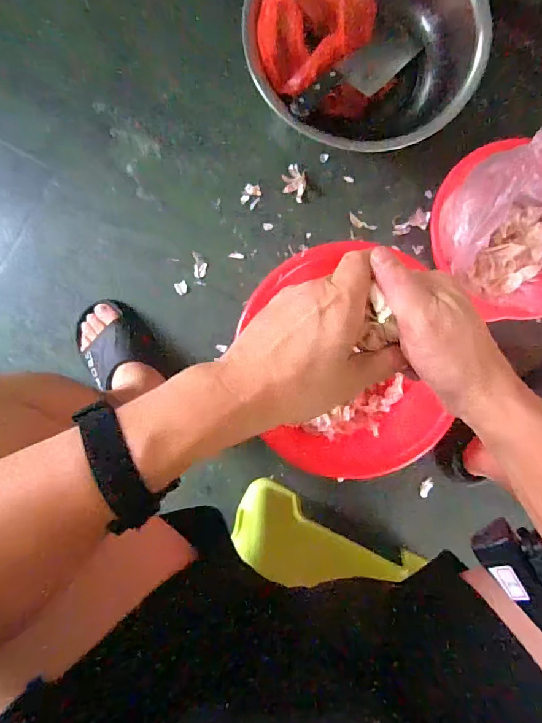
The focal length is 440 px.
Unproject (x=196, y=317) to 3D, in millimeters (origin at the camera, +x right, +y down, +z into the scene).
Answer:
(-130, -80, 771)

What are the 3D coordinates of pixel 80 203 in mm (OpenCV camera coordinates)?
(-339, -284, 782)

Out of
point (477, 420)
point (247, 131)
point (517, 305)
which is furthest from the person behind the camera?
point (247, 131)

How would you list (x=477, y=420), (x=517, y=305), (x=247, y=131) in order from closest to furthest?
(x=477, y=420) → (x=517, y=305) → (x=247, y=131)

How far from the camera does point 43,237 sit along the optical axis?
788 millimetres

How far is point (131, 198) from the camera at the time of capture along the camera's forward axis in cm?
77.2

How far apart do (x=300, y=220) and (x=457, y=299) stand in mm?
529

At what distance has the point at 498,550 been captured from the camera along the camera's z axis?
0.30 metres

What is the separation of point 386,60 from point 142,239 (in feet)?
1.71

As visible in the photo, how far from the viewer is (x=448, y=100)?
0.69 metres

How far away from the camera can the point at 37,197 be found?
0.79 meters

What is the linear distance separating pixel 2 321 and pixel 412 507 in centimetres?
80.5

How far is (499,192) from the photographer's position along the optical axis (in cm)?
51.5

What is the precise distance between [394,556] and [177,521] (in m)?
0.46

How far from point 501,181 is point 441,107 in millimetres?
282

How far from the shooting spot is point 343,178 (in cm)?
74.4

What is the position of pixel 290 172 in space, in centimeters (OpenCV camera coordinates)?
(3.4, -33.3, 74.3)

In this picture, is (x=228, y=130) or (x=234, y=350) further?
(x=228, y=130)

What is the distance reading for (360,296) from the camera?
287 mm

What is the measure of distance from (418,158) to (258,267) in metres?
0.34

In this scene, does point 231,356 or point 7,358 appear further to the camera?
point 7,358

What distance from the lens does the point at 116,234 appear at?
774 mm

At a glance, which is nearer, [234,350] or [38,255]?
[234,350]
